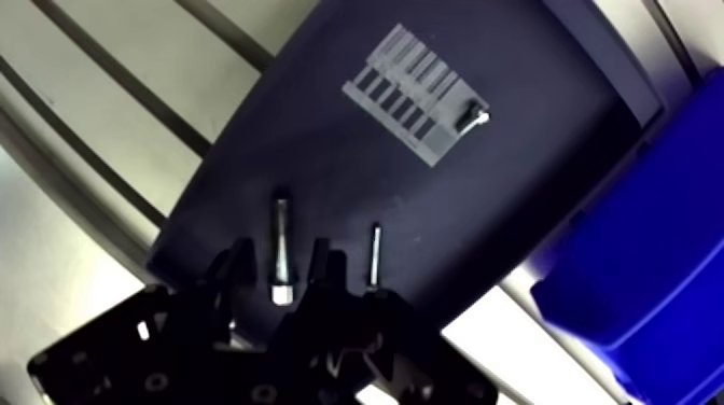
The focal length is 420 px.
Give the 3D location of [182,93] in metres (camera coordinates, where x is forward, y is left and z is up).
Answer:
(0.171, 0.080, 0.055)

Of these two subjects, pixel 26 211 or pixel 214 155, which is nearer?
pixel 214 155

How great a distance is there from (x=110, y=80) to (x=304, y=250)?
129mm

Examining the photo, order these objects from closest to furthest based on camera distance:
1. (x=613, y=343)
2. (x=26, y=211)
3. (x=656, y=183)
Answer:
(x=613, y=343), (x=656, y=183), (x=26, y=211)

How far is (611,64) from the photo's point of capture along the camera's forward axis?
0.127 metres

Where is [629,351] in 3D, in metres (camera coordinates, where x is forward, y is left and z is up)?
(0.192, -0.158, -0.080)

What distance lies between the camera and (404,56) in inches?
6.07

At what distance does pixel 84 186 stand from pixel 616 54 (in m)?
0.265

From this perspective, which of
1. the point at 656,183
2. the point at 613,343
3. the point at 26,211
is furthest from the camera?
the point at 26,211

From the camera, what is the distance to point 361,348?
0.389 ft

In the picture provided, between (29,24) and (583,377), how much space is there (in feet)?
1.319

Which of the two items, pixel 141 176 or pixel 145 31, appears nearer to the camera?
pixel 145 31

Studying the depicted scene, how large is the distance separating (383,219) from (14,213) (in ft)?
0.726

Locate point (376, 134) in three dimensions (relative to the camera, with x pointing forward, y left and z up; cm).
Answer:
(16.8, -0.8, 3.3)

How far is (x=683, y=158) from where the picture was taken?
14.0 centimetres

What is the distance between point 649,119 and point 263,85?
6.08 inches

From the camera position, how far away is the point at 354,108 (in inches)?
6.45

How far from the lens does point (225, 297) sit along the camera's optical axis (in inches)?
5.11

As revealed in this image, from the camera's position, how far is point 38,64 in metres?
0.164

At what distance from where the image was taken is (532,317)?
0.214m

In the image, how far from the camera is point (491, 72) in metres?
0.155

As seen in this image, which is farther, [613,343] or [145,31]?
[145,31]

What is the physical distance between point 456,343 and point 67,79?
25.7 cm
